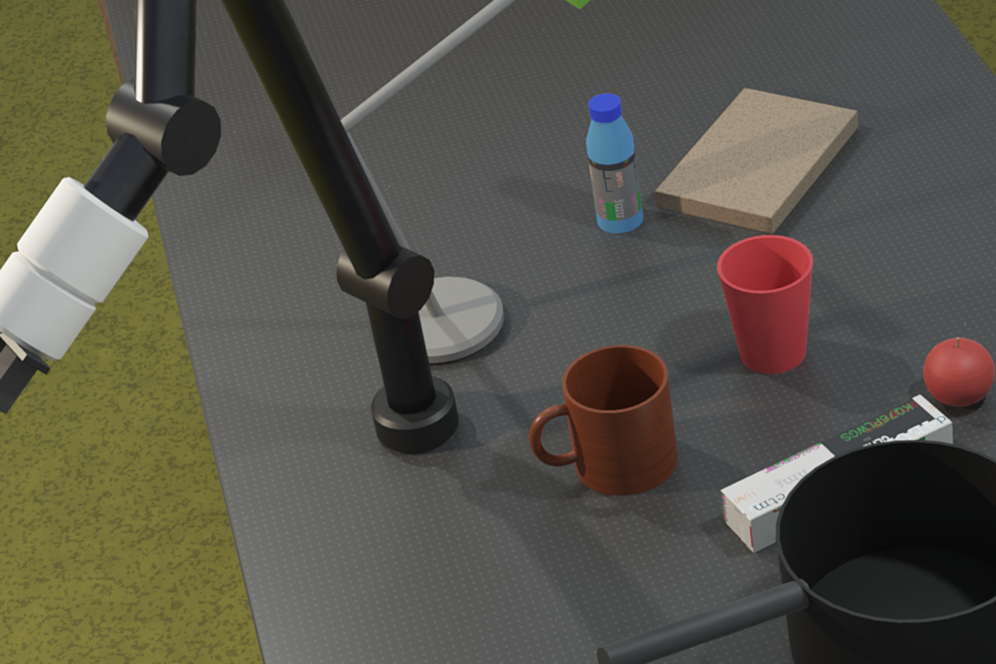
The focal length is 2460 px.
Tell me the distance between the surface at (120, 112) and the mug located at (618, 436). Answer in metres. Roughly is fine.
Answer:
0.5
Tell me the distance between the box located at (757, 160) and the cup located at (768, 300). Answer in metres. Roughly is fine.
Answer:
0.3
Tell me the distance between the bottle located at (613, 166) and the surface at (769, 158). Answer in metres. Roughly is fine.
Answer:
0.2
